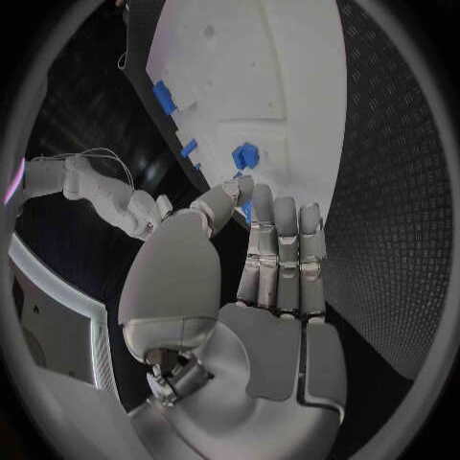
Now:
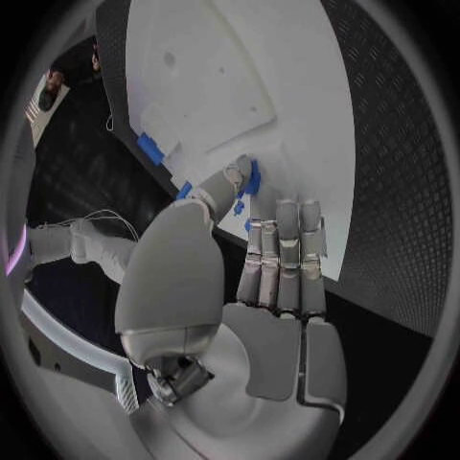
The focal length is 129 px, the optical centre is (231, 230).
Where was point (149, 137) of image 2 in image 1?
[165, 87]
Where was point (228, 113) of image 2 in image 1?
[248, 98]
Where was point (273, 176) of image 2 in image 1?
[272, 162]
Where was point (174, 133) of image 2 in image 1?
[193, 93]
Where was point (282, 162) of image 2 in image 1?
[282, 154]
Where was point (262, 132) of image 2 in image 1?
[272, 124]
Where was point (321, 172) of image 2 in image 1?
[311, 174]
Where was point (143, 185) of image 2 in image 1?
[145, 131]
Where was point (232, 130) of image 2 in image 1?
[248, 113]
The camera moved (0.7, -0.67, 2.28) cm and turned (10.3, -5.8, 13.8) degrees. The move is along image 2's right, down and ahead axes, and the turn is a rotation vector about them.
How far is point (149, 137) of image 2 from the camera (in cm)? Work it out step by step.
Same point in image 1: (165, 87)
Lens distortion: too large to triangulate
Depth ~ 19.2 cm
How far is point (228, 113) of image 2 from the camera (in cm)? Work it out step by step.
Same point in image 1: (248, 98)
Lens distortion: too large to triangulate
Depth ~ 8.8 cm
